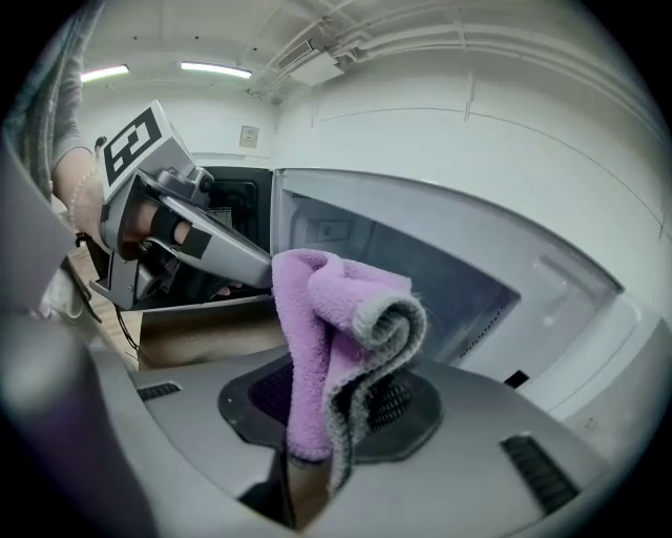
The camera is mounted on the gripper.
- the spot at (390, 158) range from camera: 8.6 cm
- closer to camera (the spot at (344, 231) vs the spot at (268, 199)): the spot at (268, 199)
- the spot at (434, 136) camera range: 6.2 cm
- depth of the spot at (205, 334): 21.5 cm
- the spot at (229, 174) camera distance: 17.9 cm
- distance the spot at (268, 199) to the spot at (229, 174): 6.8 cm
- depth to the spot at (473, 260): 6.6 cm
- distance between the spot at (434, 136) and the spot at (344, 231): 33.2 cm
